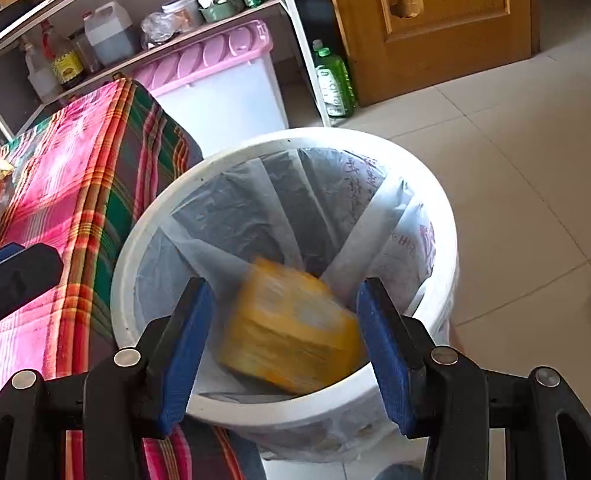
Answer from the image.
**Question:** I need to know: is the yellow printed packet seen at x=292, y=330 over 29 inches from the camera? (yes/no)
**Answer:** no

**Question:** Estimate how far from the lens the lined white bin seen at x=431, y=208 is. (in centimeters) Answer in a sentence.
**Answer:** The estimated depth of the lined white bin seen at x=431, y=208 from the camera is 22.0 centimeters.

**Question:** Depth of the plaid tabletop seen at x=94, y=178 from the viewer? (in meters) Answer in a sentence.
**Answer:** From where the picture was taken, the plaid tabletop seen at x=94, y=178 is about 0.283 meters away.

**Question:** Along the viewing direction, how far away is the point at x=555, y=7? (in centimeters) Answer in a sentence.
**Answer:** Looking through the camera, the point at x=555, y=7 is about 132.9 centimeters away.

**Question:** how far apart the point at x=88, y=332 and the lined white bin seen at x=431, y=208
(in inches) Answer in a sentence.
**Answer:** The Euclidean distance from the point at x=88, y=332 to the lined white bin seen at x=431, y=208 measures 8.8 inches.

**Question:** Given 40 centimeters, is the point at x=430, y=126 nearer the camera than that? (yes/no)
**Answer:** no

